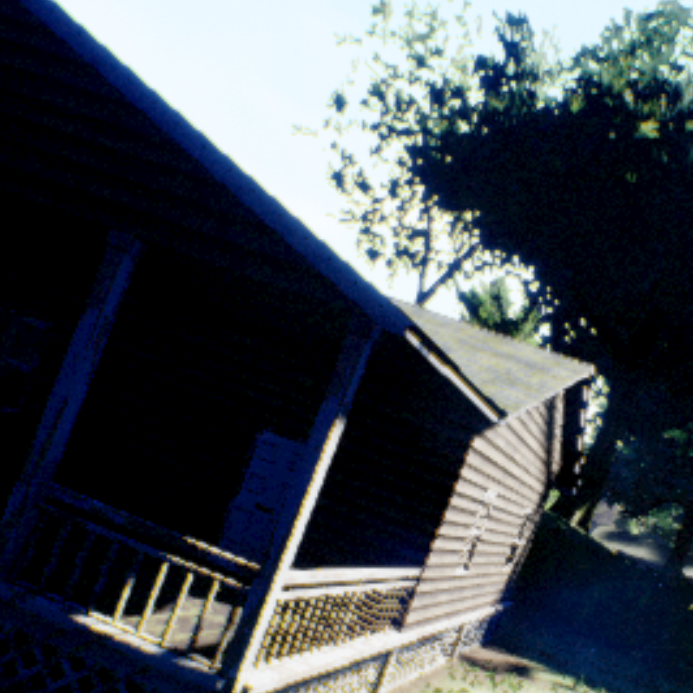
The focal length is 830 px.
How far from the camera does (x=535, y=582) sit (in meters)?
28.3

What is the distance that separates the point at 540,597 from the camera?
91.7 ft

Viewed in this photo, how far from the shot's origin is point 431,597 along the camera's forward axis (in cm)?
1286

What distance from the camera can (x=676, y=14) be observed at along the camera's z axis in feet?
148

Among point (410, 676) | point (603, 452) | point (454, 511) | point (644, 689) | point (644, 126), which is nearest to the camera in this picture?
point (454, 511)

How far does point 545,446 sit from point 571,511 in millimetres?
30393

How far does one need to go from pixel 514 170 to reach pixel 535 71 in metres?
14.6

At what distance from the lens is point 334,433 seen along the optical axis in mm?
7627

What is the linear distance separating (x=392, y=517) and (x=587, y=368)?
626 cm

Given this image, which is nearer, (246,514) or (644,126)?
(246,514)

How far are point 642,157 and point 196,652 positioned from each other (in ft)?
124

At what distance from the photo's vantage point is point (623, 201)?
4151 cm

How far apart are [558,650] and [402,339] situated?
18460 mm

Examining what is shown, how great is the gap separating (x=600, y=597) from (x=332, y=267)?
78.0 ft

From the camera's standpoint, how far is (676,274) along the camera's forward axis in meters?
44.7

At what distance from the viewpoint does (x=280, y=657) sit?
8260 millimetres

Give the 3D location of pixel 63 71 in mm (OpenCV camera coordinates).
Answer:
(-2510, -2478, 9380)

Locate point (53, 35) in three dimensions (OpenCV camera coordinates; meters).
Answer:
(-2.61, -2.83, 9.52)

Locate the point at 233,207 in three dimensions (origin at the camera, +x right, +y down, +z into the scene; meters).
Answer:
(-0.93, -1.19, 8.43)

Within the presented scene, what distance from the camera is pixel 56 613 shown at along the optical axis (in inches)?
312

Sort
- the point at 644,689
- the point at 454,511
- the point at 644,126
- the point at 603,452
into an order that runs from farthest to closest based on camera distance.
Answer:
the point at 603,452
the point at 644,126
the point at 644,689
the point at 454,511

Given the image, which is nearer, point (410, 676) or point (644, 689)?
point (410, 676)
